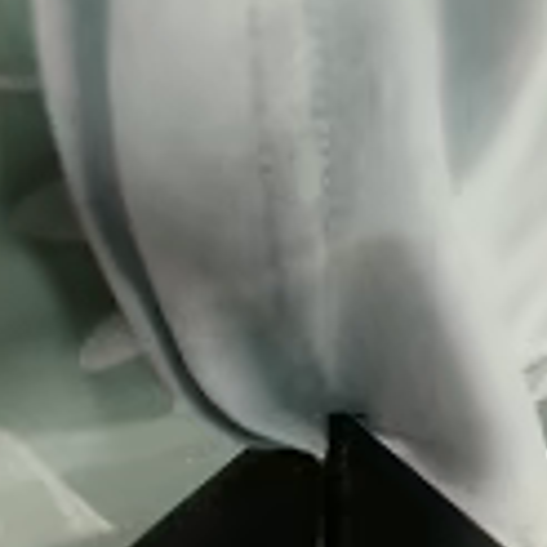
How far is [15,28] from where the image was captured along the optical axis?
0.311 ft

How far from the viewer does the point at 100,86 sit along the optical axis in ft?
0.320

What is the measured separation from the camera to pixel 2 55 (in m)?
0.096

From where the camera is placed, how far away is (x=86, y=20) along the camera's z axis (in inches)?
3.64

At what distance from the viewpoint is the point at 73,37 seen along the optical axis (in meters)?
0.094
